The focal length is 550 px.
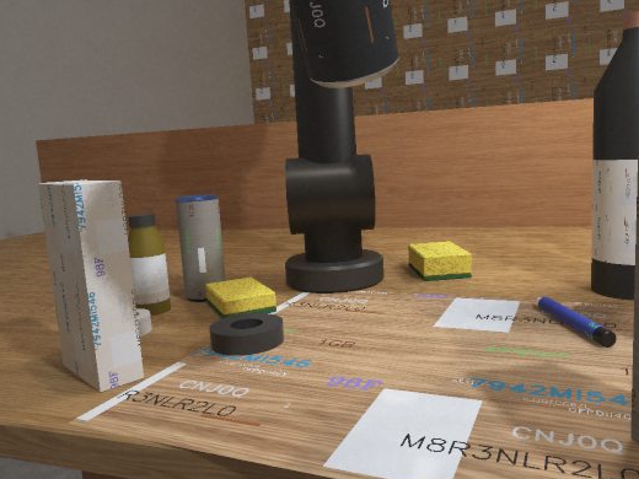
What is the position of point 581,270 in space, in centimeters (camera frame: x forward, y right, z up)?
(73.9, 36.1, -4.3)

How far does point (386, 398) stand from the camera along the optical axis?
40.2 cm

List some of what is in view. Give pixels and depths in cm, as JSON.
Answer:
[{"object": "sponge", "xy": [439, 260], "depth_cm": 73.5}, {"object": "bottle", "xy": [148, 264], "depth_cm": 65.4}, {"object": "box", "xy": [92, 280], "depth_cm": 44.0}, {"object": "marker", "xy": [578, 322], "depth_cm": 50.1}]

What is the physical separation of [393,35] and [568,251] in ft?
2.268

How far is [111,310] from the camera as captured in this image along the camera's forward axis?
0.451 meters

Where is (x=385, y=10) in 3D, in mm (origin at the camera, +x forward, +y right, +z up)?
(287, 35, 121)

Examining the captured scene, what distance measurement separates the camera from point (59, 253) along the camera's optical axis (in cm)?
47.7

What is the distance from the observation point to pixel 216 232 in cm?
70.8

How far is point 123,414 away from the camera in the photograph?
0.410 meters

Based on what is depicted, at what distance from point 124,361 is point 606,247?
0.512 meters

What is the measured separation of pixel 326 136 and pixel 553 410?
18.04 inches

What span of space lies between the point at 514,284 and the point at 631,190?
0.183 metres

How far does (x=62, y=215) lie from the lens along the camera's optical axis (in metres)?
0.456

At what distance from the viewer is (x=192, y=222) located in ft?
2.269

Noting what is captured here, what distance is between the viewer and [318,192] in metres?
0.702
